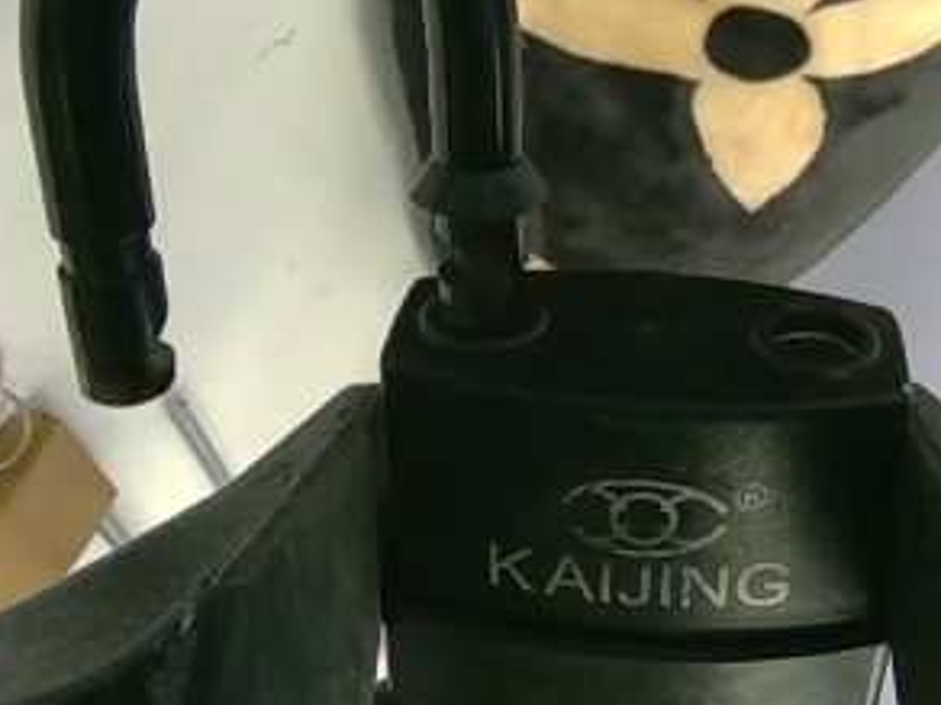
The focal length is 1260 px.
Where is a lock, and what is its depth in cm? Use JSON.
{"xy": [639, 494], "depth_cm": 12.5}
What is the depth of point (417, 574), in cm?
13.4
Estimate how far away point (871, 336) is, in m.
0.136
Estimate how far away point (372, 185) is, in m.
0.460
